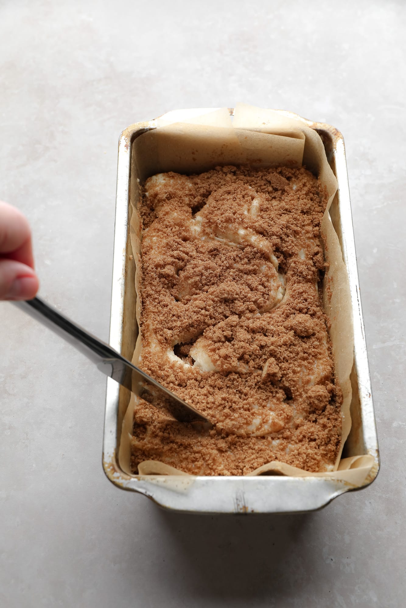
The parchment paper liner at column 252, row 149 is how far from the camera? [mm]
480

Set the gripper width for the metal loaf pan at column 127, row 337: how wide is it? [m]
0.131

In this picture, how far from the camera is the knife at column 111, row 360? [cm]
37.0

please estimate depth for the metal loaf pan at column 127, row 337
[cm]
42.5

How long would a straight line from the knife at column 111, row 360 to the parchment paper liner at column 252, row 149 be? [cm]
18.1

